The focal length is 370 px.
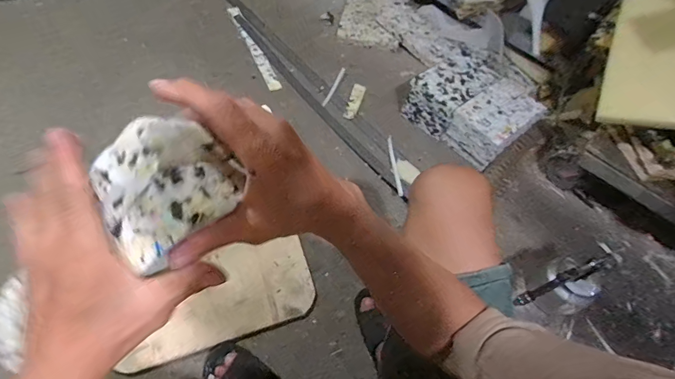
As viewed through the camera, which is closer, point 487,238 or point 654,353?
point 487,238

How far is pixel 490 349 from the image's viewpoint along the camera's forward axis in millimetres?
323

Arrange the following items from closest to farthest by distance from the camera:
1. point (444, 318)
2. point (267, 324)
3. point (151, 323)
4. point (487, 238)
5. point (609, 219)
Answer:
point (151, 323)
point (444, 318)
point (487, 238)
point (267, 324)
point (609, 219)

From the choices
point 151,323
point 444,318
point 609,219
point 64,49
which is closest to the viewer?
point 151,323

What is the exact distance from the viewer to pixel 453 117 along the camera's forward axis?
38.36 inches

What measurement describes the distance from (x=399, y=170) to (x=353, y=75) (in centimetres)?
39.6

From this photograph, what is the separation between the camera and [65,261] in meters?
0.23

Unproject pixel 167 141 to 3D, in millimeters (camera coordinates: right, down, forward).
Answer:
(-105, -29, 228)

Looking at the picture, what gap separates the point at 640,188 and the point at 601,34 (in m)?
0.37

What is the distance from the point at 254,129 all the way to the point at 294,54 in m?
1.09

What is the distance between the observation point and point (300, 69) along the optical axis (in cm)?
119.6

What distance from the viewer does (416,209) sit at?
481 millimetres

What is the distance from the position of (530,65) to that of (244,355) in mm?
1157

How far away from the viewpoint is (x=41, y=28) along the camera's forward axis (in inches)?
49.51

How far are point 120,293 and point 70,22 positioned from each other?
1.45 meters

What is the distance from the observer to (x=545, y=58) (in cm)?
114.0

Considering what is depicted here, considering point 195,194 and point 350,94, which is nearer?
point 195,194

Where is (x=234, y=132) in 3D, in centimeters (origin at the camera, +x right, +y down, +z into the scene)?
(-6.2, -3.4, 22.4)

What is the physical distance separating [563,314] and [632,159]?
0.37 meters

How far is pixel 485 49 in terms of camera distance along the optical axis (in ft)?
4.04

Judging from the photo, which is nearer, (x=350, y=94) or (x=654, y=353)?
(x=654, y=353)

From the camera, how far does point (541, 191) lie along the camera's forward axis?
1.01m

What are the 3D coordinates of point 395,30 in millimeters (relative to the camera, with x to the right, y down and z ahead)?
(196, -538, 1252)
